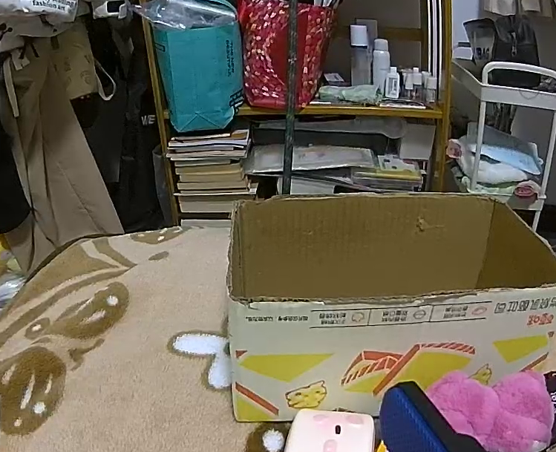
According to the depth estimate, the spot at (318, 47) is 969 millimeters from the camera.
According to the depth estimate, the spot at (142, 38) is 1068 millimeters from the camera.
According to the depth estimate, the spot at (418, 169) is 1115 millimeters from the camera.
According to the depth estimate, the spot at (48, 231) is 1047 millimeters from the camera.
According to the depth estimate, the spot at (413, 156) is 1121 millimeters from the camera.
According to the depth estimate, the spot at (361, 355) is 279 millimeters from the camera.
